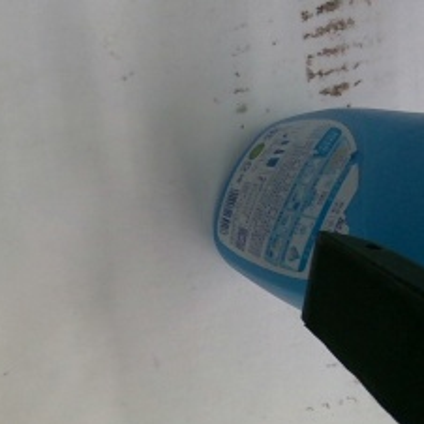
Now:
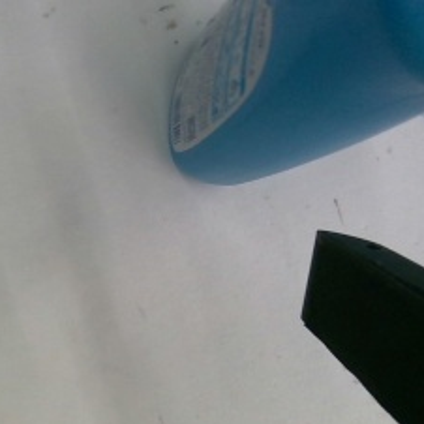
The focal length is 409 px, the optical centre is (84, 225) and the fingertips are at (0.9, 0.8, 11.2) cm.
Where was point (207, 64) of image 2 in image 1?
[271, 195]
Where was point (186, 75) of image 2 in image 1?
[246, 178]
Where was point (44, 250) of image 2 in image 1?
[77, 297]
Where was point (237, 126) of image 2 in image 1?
[289, 286]
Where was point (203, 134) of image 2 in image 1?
[253, 258]
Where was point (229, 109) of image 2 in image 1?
[285, 270]
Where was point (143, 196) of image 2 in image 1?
[180, 265]
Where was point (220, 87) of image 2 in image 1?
[280, 237]
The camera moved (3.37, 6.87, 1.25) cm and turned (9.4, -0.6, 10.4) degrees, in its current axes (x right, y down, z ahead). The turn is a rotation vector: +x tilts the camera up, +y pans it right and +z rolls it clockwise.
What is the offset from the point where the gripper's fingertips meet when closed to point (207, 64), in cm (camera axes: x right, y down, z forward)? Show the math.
In image 1: (271, 195)
Lens distortion: small
With the camera's turn undone = (271, 195) rotated by (-9.4, 0.6, -10.4) degrees = (273, 228)
Shift in y = 228 − 64 = 164 px
Pixels from centre = 228 − 225 = 3 px
Depth = (focal length × move down − pixels from centre × move ahead) ÷ shift = (409 × 6.87 − 3 × 1.25) ÷ 164 = (2809.83 − 3.75) ÷ 164 = 2806.08 ÷ 164 = 17.1 cm
Right of the camera = (x − centre x) × depth ÷ focal length = (207 − 84) × 17.1 ÷ 409 = 5.1 cm
Down from the camera = (y − centre y) × depth ÷ focal length = (64 − 225) × 17.1 ÷ 409 = -6.7 cm
Offset = (right, down, depth) − fingertips = (5.1, -6.7, 17.1) − (0.9, 0.8, 11.2) = (4.2, -7.5, 5.9) cm
Between the fingers? no
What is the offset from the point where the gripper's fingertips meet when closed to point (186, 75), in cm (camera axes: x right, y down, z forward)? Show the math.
In image 1: (246, 178)
Lens distortion: small
With the camera's turn undone = (246, 178) rotated by (-9.4, 0.6, -10.4) degrees = (244, 216)
Shift in y = 216 − 75 = 141 px
Pixels from centre = 216 − 225 = -9 px
Depth = (focal length × move down − pixels from centre × move ahead) ÷ shift = (409 × 6.87 − (-9) × 1.25) ÷ 141 = (2809.83 − (-11.25)) ÷ 141 = 2821.08 ÷ 141 = 20.0 cm
Right of the camera = (x − centre x) × depth ÷ focal length = (186 − 84) × 20.0 ÷ 409 = 5.0 cm
Down from the camera = (y − centre y) × depth ÷ focal length = (75 − 225) × 20.0 ÷ 409 = -7.3 cm
Offset = (right, down, depth) − fingertips = (5.0, -7.3, 20.0) − (0.9, 0.8, 11.2) = (4.1, -8.1, 8.8) cm
Between the fingers? no
